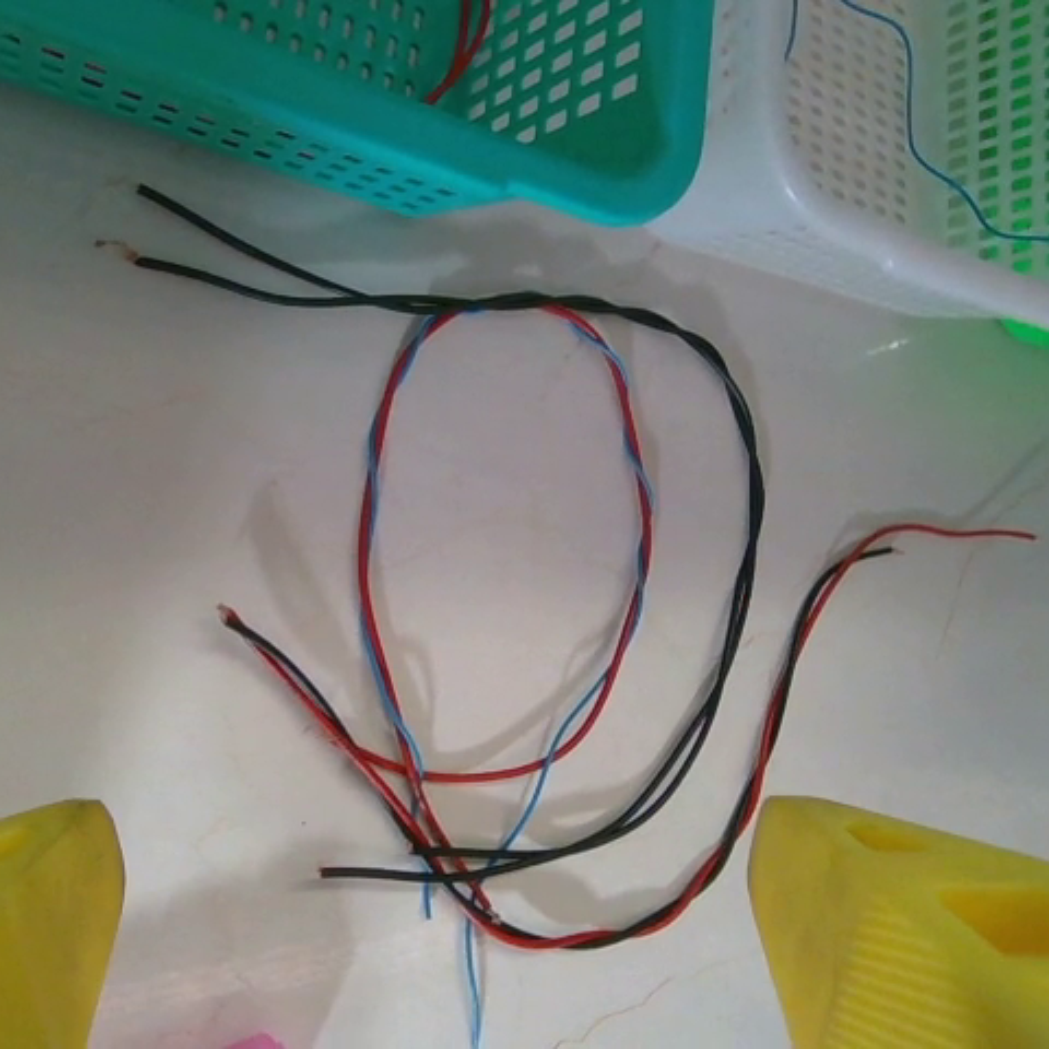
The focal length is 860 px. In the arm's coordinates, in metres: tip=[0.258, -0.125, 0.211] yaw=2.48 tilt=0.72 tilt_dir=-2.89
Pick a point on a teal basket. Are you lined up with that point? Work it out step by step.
Teal basket: at (578, 110)
Spot straight below the gripper: (137, 694)
Offset right in the image ≈ 0.117 m
Offset up in the image ≈ 0.180 m
Image right, in the arm's axes = (cos(yaw), sin(yaw)) = (cos(2.48), sin(2.48)) = (-0.789, 0.614)
Image up, in the arm's axes = (-sin(yaw), cos(yaw)) = (-0.614, -0.789)
Move = offset right * image right + offset up * image up = 0.117 * (-0.789, 0.614) + 0.180 * (-0.614, -0.789) = (-0.203, -0.070) m
Goal = tip + move = (0.258, -0.125) + (-0.203, -0.070) = (0.055, -0.195) m
Distance to move = sqrt((-0.203)^2 + (-0.070)^2) = 0.215 m
Lined up (within 0.02 m)? 0.215 >= 0.02, so no
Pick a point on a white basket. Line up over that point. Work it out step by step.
White basket: at (809, 191)
Spot straight below the gripper: (137, 694)
Offset right in the image ≈ 0.176 m
Offset up in the image ≈ 0.151 m
Image right, in the arm's axes = (cos(yaw), sin(yaw)) = (cos(2.48), sin(2.48)) = (-0.789, 0.614)
Image up, in the arm's axes = (-sin(yaw), cos(yaw)) = (-0.614, -0.789)
Move = offset right * image right + offset up * image up = 0.176 * (-0.789, 0.614) + 0.151 * (-0.614, -0.789) = (-0.232, -0.011) m
Goal = tip + move = (0.258, -0.125) + (-0.232, -0.011) = (0.026, -0.136) m
Distance to move = sqrt((-0.232)^2 + (-0.011)^2) = 0.232 m
Lined up before the move (within 0.02 m)? 0.232 >= 0.02, so no
